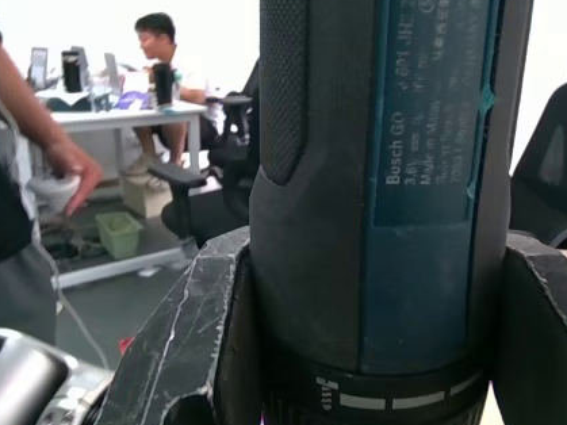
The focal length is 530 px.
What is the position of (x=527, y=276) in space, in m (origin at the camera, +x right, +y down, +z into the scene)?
(0.033, 0.009, 0.070)

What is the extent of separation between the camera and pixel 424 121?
6.0 cm

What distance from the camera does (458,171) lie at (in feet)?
0.204

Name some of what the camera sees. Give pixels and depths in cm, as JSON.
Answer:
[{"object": "screwdriver", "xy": [386, 131], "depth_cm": 6.0}]

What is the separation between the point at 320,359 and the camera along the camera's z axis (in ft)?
0.241

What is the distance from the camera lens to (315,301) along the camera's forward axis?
70 mm

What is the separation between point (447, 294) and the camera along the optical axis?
0.224ft

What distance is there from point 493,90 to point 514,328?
0.034 metres

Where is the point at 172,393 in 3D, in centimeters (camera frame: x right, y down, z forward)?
(-1.2, 1.9, 5.9)

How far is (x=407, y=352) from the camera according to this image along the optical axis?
71 millimetres

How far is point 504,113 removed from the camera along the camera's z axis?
0.201 ft

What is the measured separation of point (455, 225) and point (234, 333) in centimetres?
3.0

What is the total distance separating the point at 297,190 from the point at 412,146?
0.050 ft

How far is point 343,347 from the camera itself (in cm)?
7.1
